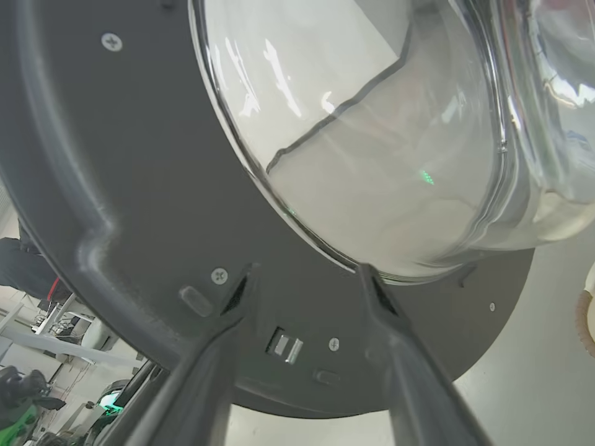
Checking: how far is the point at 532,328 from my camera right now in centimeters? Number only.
48

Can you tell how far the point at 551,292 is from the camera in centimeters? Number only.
49

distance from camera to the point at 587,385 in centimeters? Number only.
39

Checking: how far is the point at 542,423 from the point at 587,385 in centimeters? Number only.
8

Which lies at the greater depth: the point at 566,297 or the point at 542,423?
point at 566,297

